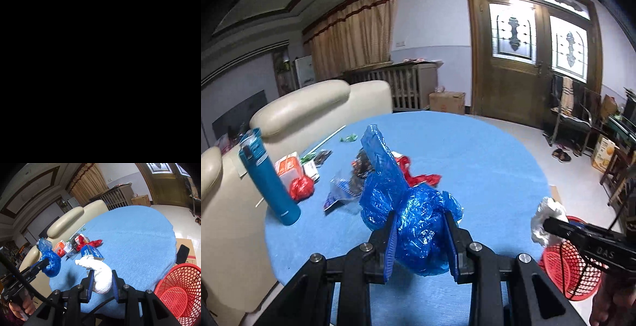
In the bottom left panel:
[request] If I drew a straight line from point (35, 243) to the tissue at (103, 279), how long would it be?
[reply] 488.6 centimetres
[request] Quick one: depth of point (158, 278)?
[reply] 15.1 centimetres
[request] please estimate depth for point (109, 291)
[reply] 18.8 centimetres
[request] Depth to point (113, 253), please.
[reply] 28.3 centimetres
